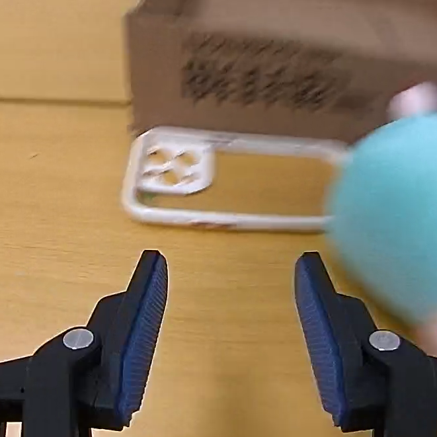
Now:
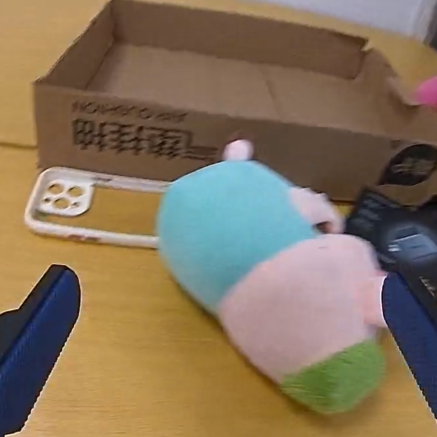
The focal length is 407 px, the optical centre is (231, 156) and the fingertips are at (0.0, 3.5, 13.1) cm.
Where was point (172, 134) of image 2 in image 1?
[321, 78]
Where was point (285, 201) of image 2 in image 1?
out of view
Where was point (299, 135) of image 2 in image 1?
out of view
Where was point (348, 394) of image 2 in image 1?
out of view
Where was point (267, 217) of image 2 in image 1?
out of view
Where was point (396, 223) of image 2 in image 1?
out of view
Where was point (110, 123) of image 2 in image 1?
[237, 65]
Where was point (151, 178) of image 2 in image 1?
[288, 136]
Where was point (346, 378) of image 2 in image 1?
out of view
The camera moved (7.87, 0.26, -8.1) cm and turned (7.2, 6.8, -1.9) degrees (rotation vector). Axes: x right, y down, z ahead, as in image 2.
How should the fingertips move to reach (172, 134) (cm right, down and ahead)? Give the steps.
In image 1: (321, 78)
Lens distortion: small
Corrected for the turn = (321, 78) rotated by (-7.2, -6.8, 1.9) degrees = (272, 133)
Parallax in x = 272 − 172 = 100 px
Pixels from centre = 272 − 231 = 41 px
Depth = (focal length × move right − pixels from centre × move ahead) / parallax = (407 × 7.87 − 41 × (-8.1)) / 100 = (3203.09 − (-332.1)) / 100 = 3535.19 / 100 = 35.4 cm
Right of the camera = (x − centre x) × depth / focal length = (172 − 231) × 35.4 / 407 = -5.1 cm
Down from the camera = (y − centre y) × depth / focal length = (134 − 156) × 35.4 / 407 = -1.9 cm
From the fingertips = (right, down, depth) − fingertips = (-5.1, -1.9, 35.4) − (0.0, 3.5, 13.1) = (-5.1, -5.4, 22.3) cm
If I closed now, would that point be between the fingertips? no
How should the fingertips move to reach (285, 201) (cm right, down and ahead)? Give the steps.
In image 1: out of view, so can't triangulate
Depth ≈ 25.1 cm
Right of the camera = (x − centre x) × depth / focal length = (285 − 231) × 25.1 / 407 = 3.3 cm
Down from the camera = (y − centre y) × depth / focal length = (201 − 156) × 25.1 / 407 = 2.8 cm
From the fingertips = (right, down, depth) − fingertips = (3.3, 2.8, 25.1) − (0.0, 3.5, 13.1) = (3.3, -0.7, 12.0) cm
If I closed now, would that point be between the fingertips? no
